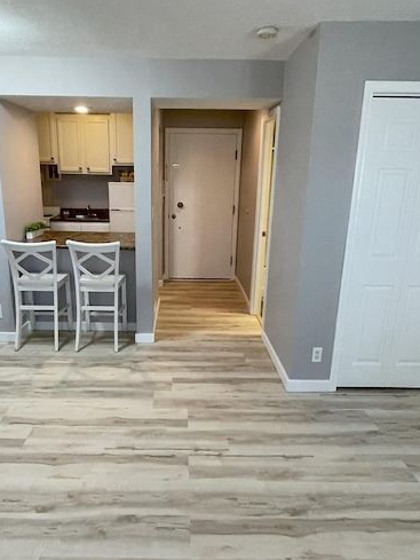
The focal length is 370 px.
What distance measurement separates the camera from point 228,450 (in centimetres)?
214

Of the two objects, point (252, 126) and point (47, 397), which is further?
point (252, 126)

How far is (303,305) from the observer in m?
2.69

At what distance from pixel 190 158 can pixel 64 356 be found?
3.33m

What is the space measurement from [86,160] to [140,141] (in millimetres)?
2039

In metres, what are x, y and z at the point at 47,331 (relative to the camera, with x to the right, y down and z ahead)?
(-1.71, 0.54, 3.65)

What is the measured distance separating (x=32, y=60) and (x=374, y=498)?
3812 millimetres

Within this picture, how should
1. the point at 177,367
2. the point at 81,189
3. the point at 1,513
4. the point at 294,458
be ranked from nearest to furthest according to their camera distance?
1. the point at 1,513
2. the point at 294,458
3. the point at 177,367
4. the point at 81,189

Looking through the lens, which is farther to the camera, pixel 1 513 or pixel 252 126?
pixel 252 126

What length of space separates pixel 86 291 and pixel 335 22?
105 inches

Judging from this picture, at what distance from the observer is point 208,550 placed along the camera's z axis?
1.54 m

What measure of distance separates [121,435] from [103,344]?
139 centimetres

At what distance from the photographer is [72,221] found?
509 cm

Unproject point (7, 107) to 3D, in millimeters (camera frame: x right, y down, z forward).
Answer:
(-1866, -1576, 3190)

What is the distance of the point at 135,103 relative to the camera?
3.03 metres

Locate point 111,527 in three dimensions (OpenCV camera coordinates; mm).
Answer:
(-453, 1113, 1598)

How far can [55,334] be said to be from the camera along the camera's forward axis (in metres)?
3.19

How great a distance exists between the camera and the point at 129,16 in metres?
2.14

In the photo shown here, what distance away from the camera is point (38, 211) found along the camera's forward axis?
3949mm

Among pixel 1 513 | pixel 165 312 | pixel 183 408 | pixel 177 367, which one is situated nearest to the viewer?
pixel 1 513

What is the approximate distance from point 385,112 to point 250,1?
1.08 meters

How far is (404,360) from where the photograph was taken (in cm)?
287
